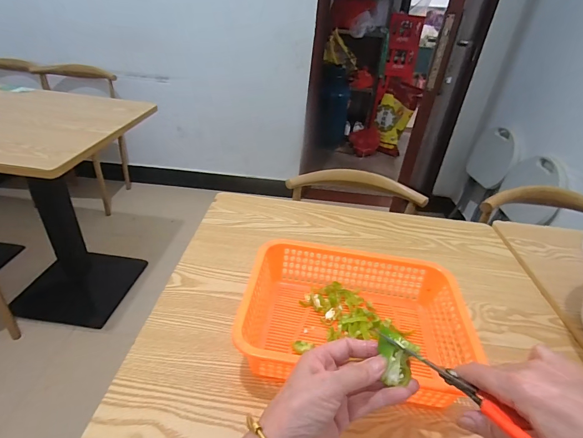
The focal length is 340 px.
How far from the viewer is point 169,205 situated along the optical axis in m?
2.124

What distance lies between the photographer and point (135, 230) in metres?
2.000

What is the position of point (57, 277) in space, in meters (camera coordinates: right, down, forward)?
(-0.901, 0.223, 1.297)

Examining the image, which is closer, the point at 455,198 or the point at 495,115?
the point at 495,115

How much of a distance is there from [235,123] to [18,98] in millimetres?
1132

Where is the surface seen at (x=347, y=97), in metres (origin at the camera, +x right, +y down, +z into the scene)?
(0.441, -0.958, 2.662)

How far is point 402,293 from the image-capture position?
50.6cm

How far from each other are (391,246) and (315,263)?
20.5cm

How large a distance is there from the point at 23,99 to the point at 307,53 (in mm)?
1245

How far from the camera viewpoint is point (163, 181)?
2.156 m

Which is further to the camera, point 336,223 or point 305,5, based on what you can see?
point 305,5

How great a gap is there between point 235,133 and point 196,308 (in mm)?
1782

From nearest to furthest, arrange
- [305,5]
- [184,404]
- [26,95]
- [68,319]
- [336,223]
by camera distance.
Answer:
[184,404] → [336,223] → [26,95] → [68,319] → [305,5]

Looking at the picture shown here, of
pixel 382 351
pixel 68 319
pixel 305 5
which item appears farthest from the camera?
pixel 305 5

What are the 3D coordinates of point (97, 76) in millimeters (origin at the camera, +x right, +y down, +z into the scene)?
(-983, -724, 1712)

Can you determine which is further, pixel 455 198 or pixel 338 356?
pixel 455 198

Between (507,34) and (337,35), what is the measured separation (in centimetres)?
123.5

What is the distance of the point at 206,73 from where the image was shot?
2015 mm

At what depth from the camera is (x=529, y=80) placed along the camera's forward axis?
1.475m

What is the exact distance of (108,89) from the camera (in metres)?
1.719

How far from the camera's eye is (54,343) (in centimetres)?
121.2

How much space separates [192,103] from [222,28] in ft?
1.520

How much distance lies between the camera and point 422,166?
2.065 metres
